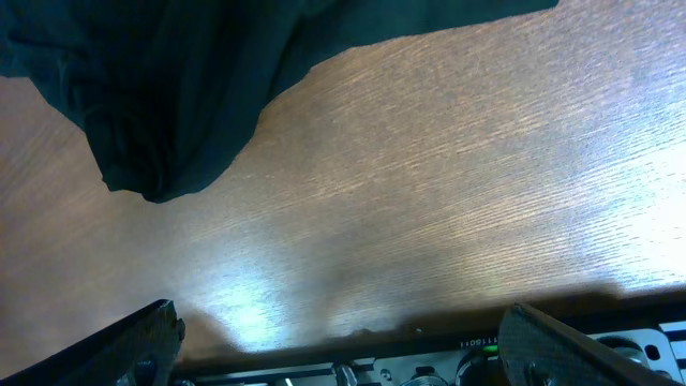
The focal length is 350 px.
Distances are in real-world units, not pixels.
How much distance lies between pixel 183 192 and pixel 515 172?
0.29 metres

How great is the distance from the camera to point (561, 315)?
0.25 metres

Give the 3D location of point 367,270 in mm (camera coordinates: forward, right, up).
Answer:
(304, 24, -69)

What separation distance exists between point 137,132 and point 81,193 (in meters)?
0.19

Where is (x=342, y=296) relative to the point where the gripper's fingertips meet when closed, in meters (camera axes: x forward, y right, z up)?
(0.228, 0.003, -0.062)

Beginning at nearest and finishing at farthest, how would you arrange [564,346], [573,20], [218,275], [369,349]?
[564,346] < [573,20] < [369,349] < [218,275]

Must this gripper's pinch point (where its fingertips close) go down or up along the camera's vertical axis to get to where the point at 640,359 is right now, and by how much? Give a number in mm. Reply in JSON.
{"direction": "down", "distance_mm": 66}

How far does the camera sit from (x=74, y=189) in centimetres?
44.1

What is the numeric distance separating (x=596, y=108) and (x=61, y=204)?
0.59 metres

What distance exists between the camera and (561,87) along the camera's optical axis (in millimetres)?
211

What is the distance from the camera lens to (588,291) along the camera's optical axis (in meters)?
0.24

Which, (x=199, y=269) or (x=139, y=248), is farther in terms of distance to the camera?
(x=139, y=248)

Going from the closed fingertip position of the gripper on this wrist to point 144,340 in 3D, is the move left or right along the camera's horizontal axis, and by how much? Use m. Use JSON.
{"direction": "left", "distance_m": 0.044}

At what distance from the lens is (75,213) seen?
455 mm

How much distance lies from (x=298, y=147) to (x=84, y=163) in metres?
0.30

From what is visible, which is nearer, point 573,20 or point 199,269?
point 573,20

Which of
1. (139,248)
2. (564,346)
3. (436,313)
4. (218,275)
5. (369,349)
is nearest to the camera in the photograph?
(564,346)

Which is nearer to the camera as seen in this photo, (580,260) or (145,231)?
(580,260)

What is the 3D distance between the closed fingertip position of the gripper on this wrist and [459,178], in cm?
18.4

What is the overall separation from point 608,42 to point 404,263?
7.78 inches

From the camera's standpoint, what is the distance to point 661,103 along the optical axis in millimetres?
195

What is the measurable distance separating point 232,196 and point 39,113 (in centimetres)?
29.6

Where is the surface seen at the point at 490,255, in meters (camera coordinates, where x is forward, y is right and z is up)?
(0.258, 0.112, -0.048)

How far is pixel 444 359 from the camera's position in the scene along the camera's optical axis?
26.6 centimetres

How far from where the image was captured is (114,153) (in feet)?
1.08

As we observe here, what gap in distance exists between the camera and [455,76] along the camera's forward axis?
0.23 meters

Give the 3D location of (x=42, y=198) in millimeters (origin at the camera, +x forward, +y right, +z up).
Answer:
(477, -412, -10)
